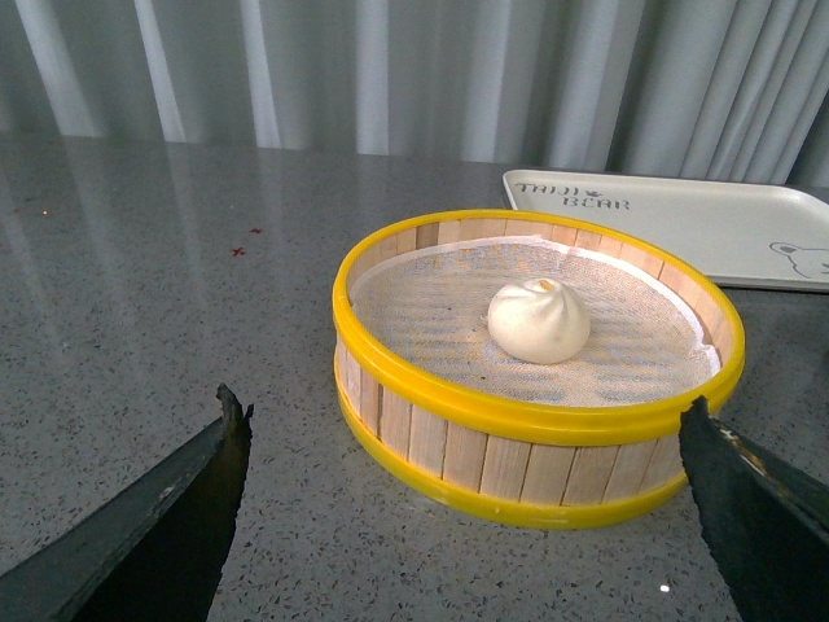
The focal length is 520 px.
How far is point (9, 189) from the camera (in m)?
0.558
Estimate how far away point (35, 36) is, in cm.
67.2
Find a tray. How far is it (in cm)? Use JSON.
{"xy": [746, 233], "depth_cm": 55.9}
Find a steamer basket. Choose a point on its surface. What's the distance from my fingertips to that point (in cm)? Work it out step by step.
Where the fingertips would meet: at (459, 427), depth ≈ 10.2 cm
Steamer basket: at (499, 459), depth ≈ 21.3 cm
Ahead = object depth - fingertip depth = 21.3 - 10.2 = 11.1 cm
Right of the fingertips ≈ 2.6 cm
Down from the fingertips ≈ 3.7 cm
Total distance = sqrt(ahead^2 + right^2 + down^2) = sqrt(11.1^2 + 2.6^2 + 3.7^2) = 12.0 cm
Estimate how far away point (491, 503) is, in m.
0.227
